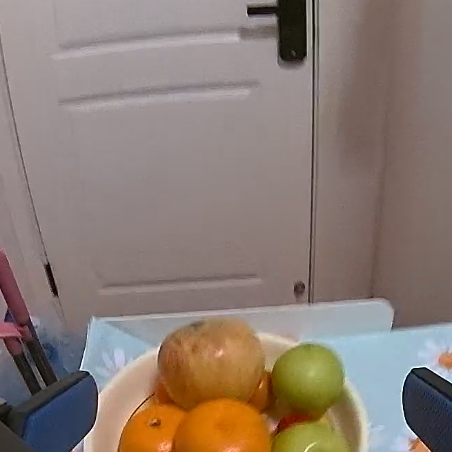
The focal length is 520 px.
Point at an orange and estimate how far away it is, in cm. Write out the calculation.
Pixel: (223, 443)
Opposite edges: (174, 444), (270, 444)
Size in pixels = 270 - 174 = 96 px
Actual size ~ 5.7 cm
Distance = focal length * actual size / size in pixels = 520 * 5.7 / 96 = 30.9 cm
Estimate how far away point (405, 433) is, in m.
0.374
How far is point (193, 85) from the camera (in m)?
1.183
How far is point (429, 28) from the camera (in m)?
0.917
